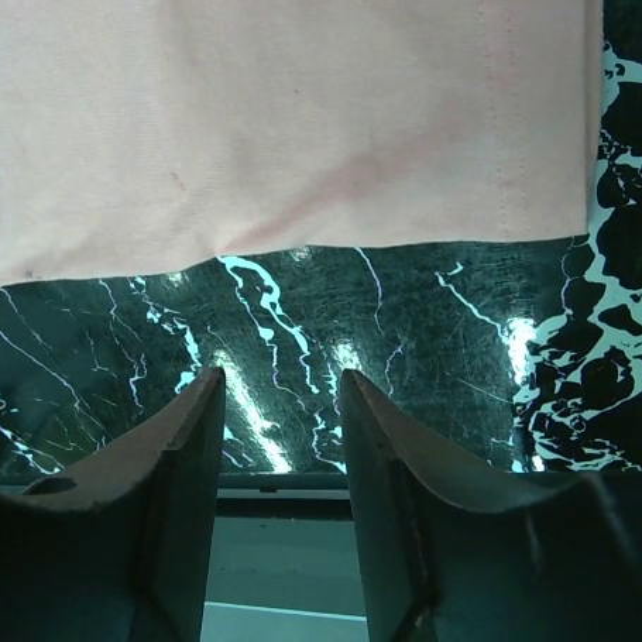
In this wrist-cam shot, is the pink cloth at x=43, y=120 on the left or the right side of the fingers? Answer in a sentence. To line up with the pink cloth at x=43, y=120, the gripper must shift left.
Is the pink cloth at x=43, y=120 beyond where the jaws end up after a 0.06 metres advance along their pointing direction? yes
